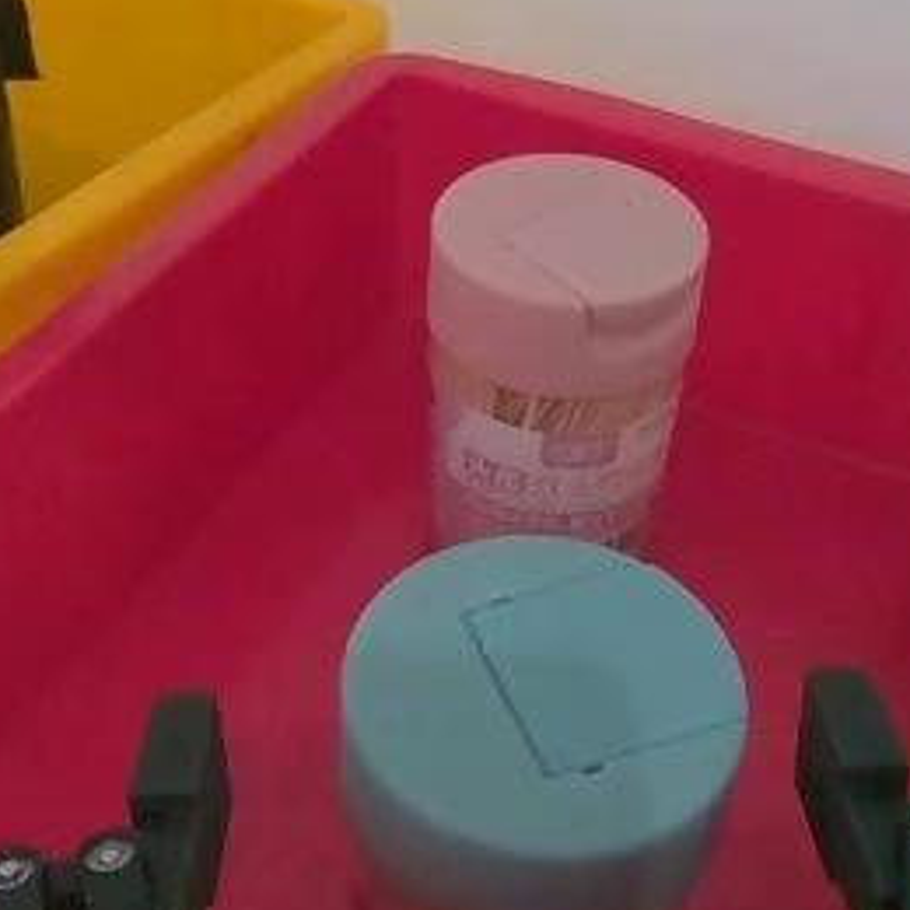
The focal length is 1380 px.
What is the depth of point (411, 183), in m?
0.327
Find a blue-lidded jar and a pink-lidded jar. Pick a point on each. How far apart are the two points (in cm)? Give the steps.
Blue-lidded jar: at (547, 719), depth ≈ 16.2 cm
Pink-lidded jar: at (561, 341), depth ≈ 23.1 cm
Difference across the image ≈ 4.9 cm
Depth difference = 23.1 − 16.2 = 6.9 cm
Distance = √(difference across the image² + depth difference²) = √(4.9² + 6.9²) = 8.5 cm
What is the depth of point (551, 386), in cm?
23.8
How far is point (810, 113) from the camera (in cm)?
37.0
